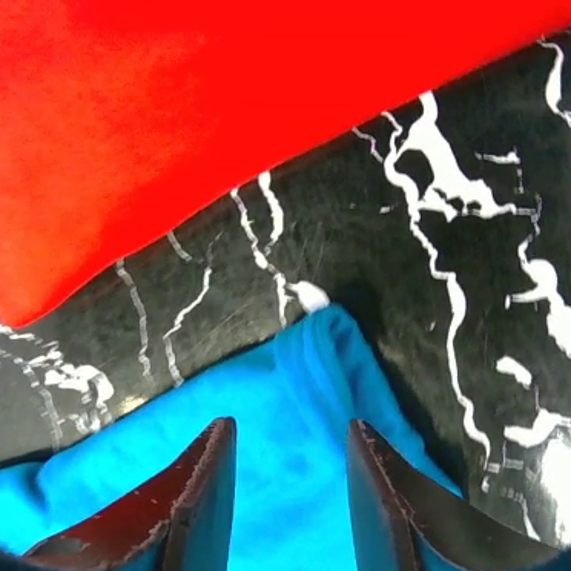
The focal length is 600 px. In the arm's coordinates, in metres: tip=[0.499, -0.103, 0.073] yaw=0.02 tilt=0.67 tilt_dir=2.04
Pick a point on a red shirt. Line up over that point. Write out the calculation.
Red shirt: at (152, 100)
Going straight down, the gripper lands at: (336, 376)
Offset right in the image ~ -0.047 m
Offset up in the image ~ 0.082 m
Image right, in the arm's axes = (cos(yaw), sin(yaw)) = (cos(0.02), sin(0.02)) = (1.000, 0.020)
Image up, in the arm's axes = (-sin(yaw), cos(yaw)) = (-0.020, 1.000)
Move = offset right * image right + offset up * image up = -0.047 * (1.000, 0.020) + 0.082 * (-0.020, 1.000) = (-0.049, 0.081) m
New position = tip + move = (0.499, -0.103) + (-0.049, 0.081) = (0.450, -0.022) m
Length of the move = sqrt((-0.049)**2 + 0.081**2) = 0.095 m
Already lined up (within 0.02 m)? 0.095 >= 0.02, so no
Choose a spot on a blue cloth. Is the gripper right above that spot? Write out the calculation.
Blue cloth: at (290, 369)
Going straight down, the gripper lands at: (336, 376)
Offset right in the image ~ -0.015 m
Offset up in the image ~ 0.001 m
Image right, in the arm's axes = (cos(yaw), sin(yaw)) = (cos(0.02), sin(0.02)) = (1.000, 0.020)
Image up, in the arm's axes = (-sin(yaw), cos(yaw)) = (-0.020, 1.000)
Move = offset right * image right + offset up * image up = -0.015 * (1.000, 0.020) + 0.001 * (-0.020, 1.000) = (-0.015, 0.001) m
New position = tip + move = (0.499, -0.103) + (-0.015, 0.001) = (0.484, -0.102) m
Length of the move = sqrt((-0.015)**2 + 0.001**2) = 0.015 m
Lined up (within 0.02 m)? 0.015 < 0.02, so yes
